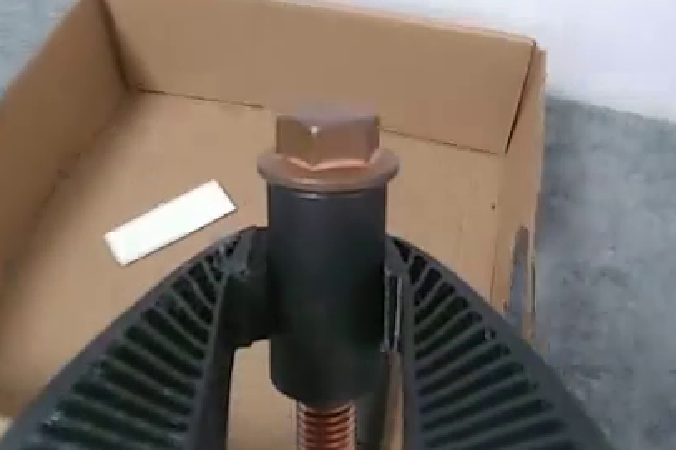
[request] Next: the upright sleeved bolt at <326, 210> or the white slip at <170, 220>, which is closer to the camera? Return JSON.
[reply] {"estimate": "upright sleeved bolt"}
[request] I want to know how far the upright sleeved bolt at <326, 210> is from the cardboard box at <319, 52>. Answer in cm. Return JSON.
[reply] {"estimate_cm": 21.2}
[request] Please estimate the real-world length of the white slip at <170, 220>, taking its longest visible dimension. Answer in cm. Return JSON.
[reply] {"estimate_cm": 5.2}
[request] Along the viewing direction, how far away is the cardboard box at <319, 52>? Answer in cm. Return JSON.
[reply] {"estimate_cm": 31.5}
